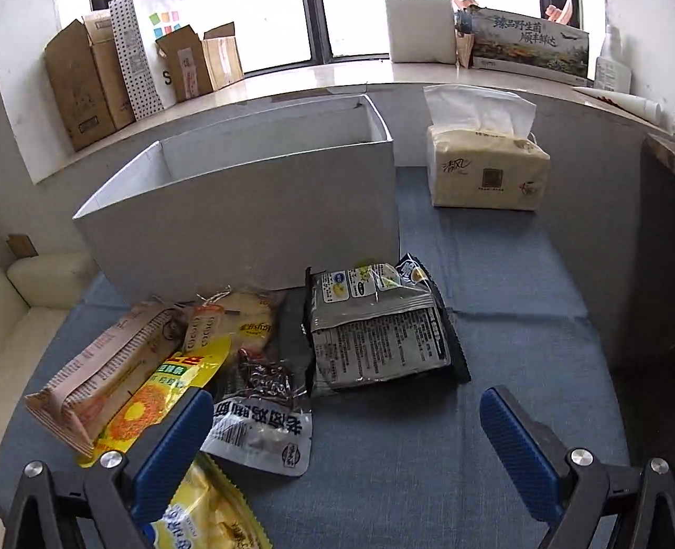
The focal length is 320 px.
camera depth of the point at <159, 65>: 63.1 cm
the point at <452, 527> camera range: 12.4 cm
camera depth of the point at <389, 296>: 20.2 cm
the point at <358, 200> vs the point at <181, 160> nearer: the point at <358, 200>
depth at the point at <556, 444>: 6.2 cm
